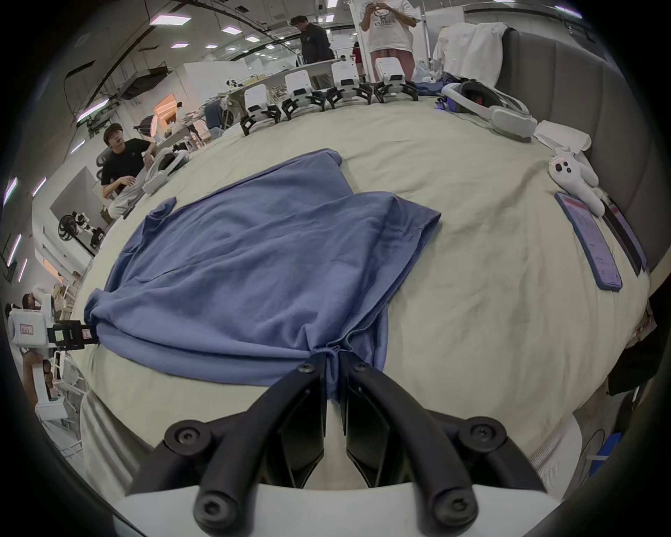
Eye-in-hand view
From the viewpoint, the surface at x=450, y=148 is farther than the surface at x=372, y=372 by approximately 16.2 cm.
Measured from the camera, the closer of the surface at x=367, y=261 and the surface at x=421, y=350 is the surface at x=421, y=350.
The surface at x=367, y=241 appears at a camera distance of 14.6 cm.
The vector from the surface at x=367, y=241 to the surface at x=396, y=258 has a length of 2.6 cm.
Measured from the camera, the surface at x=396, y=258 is 14.7 cm away.
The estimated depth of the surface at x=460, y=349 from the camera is 10.4 cm.
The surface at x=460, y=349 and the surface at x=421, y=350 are 2.7 cm apart.
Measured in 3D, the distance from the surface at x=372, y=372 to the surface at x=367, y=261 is 7.9 cm.
